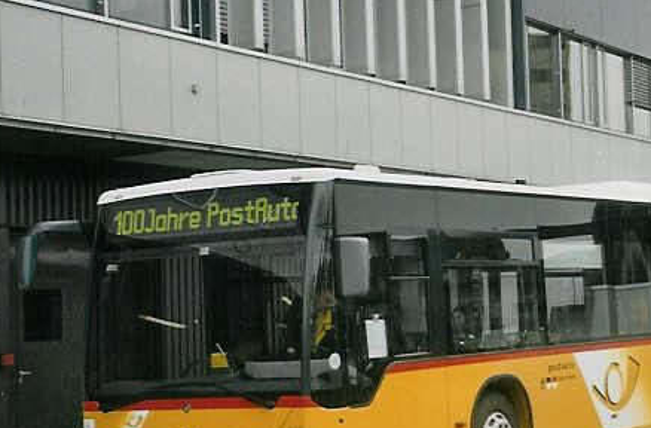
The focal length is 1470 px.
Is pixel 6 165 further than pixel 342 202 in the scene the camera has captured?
Yes

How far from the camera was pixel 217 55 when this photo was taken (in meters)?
21.1

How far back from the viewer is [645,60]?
34654mm

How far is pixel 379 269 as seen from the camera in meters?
12.2

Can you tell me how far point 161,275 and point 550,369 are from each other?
4.25 meters

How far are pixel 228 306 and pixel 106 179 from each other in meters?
10.6

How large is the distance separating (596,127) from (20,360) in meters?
16.0

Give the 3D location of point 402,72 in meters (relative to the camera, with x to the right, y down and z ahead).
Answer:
(1.35, -2.51, 26.00)

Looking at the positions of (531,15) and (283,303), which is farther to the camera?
(531,15)

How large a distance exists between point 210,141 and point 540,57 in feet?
39.1

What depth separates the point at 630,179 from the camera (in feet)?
109

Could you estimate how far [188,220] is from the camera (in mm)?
12115

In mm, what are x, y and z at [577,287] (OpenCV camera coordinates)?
(2580, 755, 14975)

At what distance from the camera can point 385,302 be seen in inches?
479

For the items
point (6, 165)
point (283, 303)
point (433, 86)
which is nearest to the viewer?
point (283, 303)

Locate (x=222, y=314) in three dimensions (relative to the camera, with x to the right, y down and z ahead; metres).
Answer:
(-0.81, 0.79, 11.70)

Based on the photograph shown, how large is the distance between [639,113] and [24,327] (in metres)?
18.5

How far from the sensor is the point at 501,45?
29407 millimetres

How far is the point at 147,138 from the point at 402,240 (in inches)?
317

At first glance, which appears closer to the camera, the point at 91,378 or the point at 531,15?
the point at 91,378

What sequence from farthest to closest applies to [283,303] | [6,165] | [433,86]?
[433,86] > [6,165] > [283,303]

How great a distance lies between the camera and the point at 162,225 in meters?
12.2

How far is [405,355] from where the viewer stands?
12231mm
